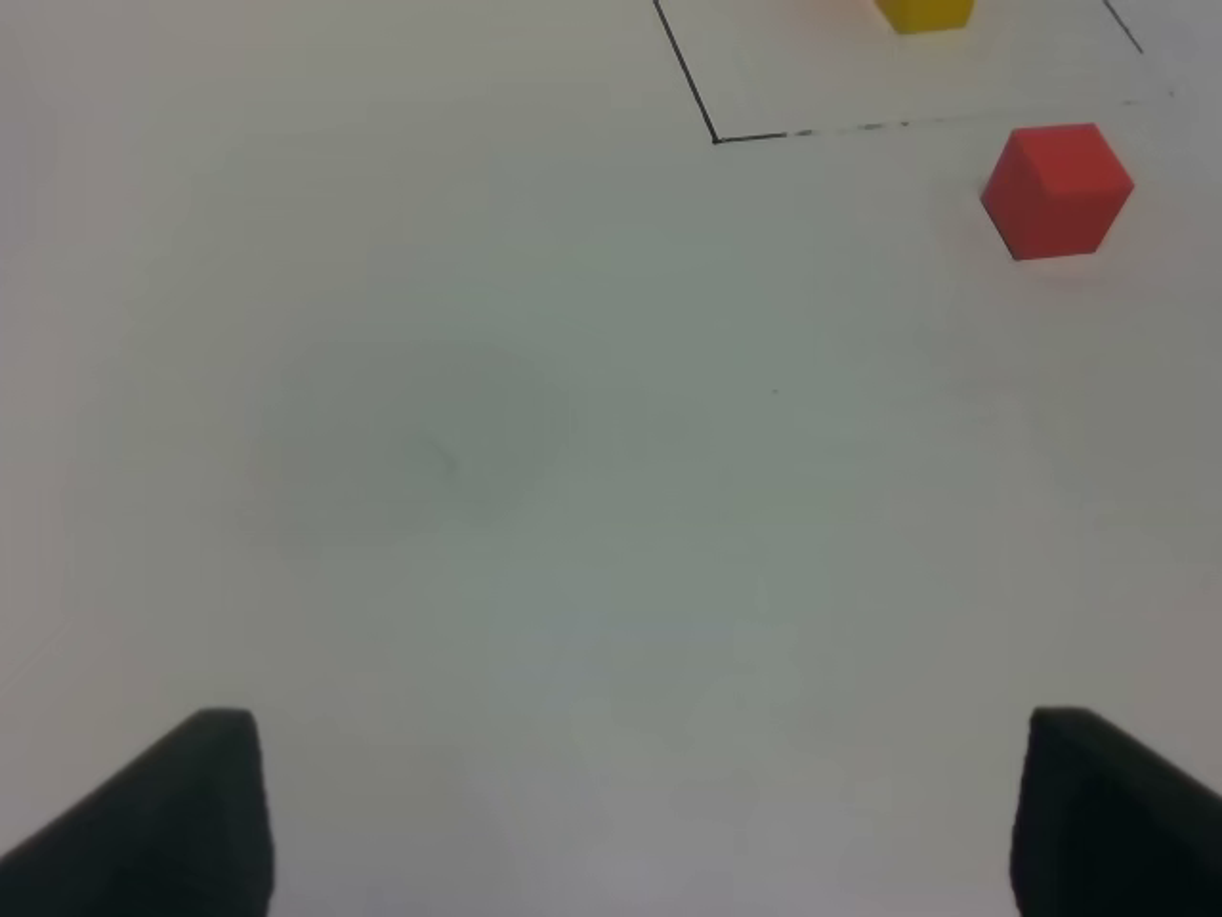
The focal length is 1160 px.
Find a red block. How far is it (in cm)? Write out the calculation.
Position in the image: (1058, 190)
Endpoints: (983, 197), (1134, 185)
Apparent size = √((1134 - 983)² + (197 - 185)²) = 151 px
Real size ≈ 6.0 cm
Depth = focal length · real size / apparent size = 1160 · 6.0 / 151 = 46.1 cm
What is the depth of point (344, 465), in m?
0.40
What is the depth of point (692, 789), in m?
0.34
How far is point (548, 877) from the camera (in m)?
0.33
